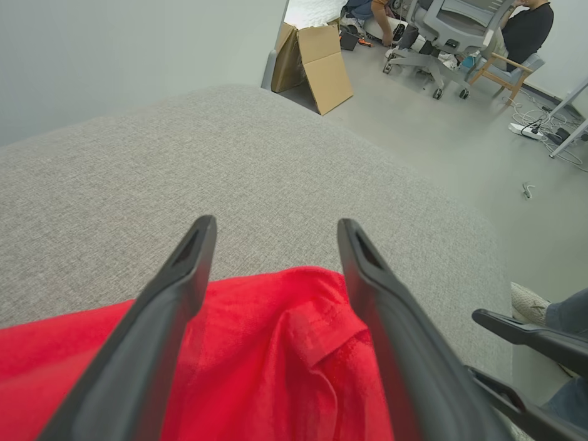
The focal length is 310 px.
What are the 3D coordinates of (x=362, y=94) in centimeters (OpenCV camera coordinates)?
(36.9, -68.5, 167.4)

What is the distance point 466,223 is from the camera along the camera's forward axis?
34.2 centimetres

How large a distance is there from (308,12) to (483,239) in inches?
39.83

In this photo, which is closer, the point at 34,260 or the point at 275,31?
the point at 34,260

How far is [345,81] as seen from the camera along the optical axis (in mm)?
1433

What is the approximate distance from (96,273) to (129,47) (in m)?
0.53

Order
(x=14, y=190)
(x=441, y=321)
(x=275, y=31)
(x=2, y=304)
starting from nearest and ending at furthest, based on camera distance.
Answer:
(x=2, y=304)
(x=14, y=190)
(x=441, y=321)
(x=275, y=31)

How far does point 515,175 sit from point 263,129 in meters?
1.78

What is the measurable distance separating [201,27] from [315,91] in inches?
26.08

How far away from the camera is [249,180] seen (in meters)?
0.26

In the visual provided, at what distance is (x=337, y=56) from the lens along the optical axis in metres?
1.29

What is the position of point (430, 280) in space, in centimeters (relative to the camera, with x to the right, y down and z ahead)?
(11.0, 4.8, 25.7)

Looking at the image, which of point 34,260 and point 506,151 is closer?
point 34,260

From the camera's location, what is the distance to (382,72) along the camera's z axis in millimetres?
2030

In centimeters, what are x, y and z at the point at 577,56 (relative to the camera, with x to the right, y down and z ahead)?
(218.0, -126.5, 236.4)

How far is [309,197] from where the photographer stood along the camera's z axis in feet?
0.90

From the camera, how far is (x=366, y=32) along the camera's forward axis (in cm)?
229.1

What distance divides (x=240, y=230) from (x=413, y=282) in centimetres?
14.2

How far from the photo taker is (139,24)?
0.50 m

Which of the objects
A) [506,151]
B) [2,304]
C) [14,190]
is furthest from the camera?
[506,151]

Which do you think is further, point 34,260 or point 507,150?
point 507,150

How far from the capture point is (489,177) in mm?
1536

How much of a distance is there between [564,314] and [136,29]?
3.277 ft
